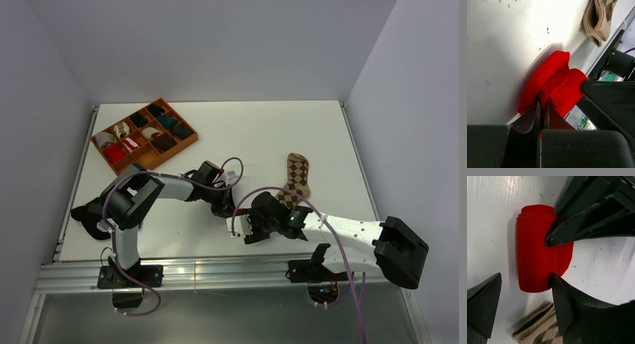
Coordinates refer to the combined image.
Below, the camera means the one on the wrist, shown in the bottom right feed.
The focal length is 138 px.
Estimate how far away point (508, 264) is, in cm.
16.5
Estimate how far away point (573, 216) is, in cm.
11.4
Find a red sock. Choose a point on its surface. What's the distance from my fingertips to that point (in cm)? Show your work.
Where the fingertips would meet: at (525, 276), depth ≈ 14.9 cm
Red sock: at (536, 260), depth ≈ 14.0 cm
Forward = object depth - fingertip depth = 14.0 - 14.9 = -0.9 cm
Right of the fingertips ≈ 1.1 cm
Down from the fingertips ≈ -1.8 cm
Distance = √(forward² + right² + down²) = √((-0.9)² + 1.1² + (-1.8)²) = 2.3 cm
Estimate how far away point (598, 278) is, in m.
0.23
